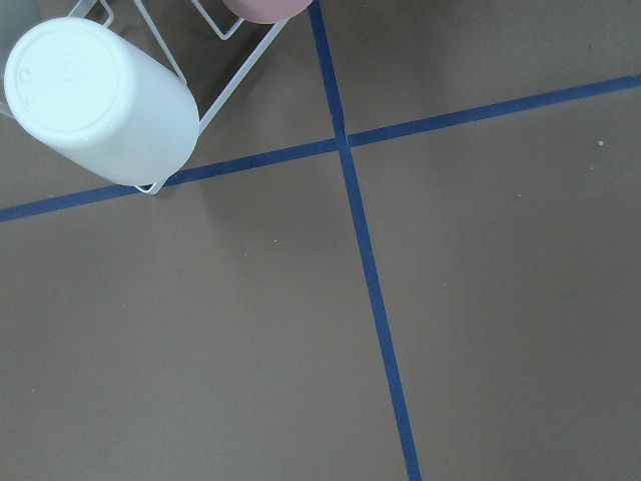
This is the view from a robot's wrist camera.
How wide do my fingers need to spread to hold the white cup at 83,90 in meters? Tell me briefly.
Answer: Something like 0.059 m.
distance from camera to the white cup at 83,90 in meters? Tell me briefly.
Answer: 0.199 m, roughly.
